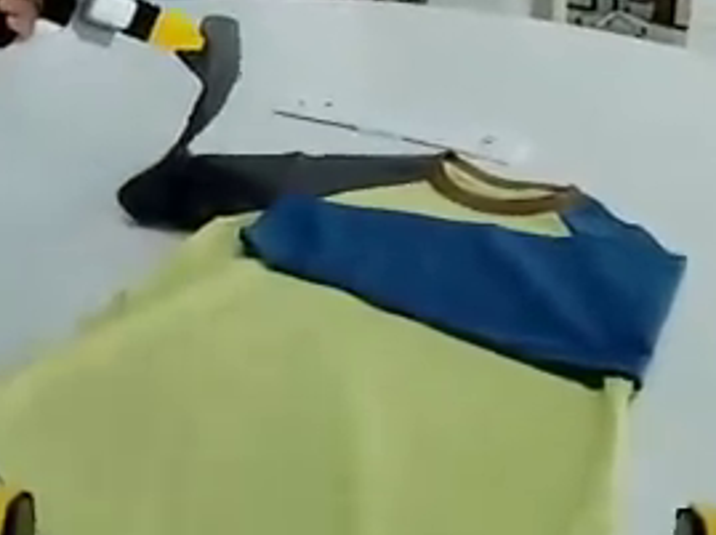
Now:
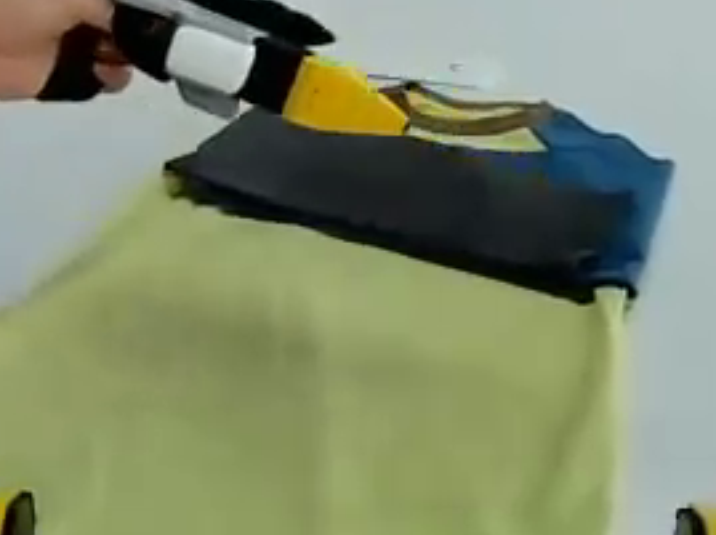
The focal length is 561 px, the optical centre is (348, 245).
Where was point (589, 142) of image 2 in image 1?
[611, 231]
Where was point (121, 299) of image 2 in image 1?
[165, 342]
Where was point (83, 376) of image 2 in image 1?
[129, 413]
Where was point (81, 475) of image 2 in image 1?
[126, 507]
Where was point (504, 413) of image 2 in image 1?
[515, 484]
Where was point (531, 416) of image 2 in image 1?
[537, 488]
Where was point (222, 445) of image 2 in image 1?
[262, 492]
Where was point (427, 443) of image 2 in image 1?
[446, 505]
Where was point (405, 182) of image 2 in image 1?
[439, 256]
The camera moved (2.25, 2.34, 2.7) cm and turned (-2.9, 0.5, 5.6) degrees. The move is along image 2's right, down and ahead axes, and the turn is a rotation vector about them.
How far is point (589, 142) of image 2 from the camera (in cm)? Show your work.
Match in image 1: (611, 231)
Lens distortion: too large to triangulate
Estimated depth ≈ 37.4 cm
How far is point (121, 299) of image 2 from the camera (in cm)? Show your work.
Match in image 1: (165, 342)
Lens distortion: too large to triangulate
Estimated depth ≈ 31.4 cm
